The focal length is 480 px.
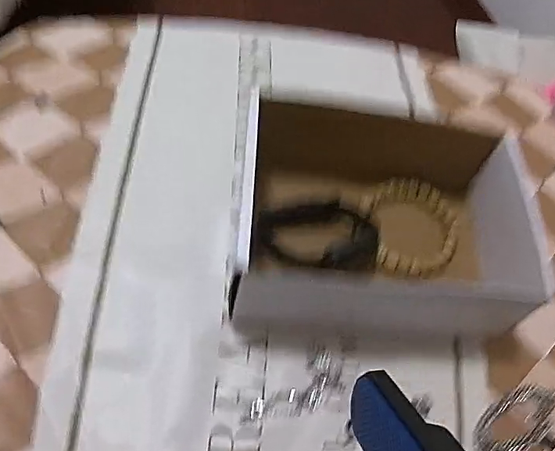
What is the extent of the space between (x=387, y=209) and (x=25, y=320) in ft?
0.82

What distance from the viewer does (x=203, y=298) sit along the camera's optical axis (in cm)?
28.0

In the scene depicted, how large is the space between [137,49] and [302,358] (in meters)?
0.29

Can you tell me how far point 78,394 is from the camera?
0.771ft

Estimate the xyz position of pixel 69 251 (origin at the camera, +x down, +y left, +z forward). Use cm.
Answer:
(1.6, 12.9, 28.0)

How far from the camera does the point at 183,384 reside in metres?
0.25

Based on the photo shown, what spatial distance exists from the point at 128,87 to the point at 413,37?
1.11 m

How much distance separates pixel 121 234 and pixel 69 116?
11.9cm

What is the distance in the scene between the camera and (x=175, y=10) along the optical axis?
1159 millimetres

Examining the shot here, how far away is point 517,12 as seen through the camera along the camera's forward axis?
3.669 ft

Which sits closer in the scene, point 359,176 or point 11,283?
point 11,283

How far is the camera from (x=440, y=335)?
289 mm

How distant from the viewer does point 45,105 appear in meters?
0.34

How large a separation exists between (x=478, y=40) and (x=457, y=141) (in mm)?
776

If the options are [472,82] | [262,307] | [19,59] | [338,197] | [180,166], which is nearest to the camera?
[262,307]

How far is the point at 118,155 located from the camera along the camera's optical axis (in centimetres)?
32.6

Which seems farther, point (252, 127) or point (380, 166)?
point (380, 166)

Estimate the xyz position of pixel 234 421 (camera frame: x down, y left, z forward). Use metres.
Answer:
(0.106, 0.020, 0.244)

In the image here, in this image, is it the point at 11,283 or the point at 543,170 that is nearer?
the point at 11,283

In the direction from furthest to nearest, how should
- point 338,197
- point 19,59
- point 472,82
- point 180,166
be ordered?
point 472,82
point 19,59
point 180,166
point 338,197

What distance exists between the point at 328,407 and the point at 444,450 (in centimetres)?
18.5

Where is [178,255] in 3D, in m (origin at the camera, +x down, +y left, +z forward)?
(0.019, 0.061, 0.292)

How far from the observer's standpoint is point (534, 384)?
284mm
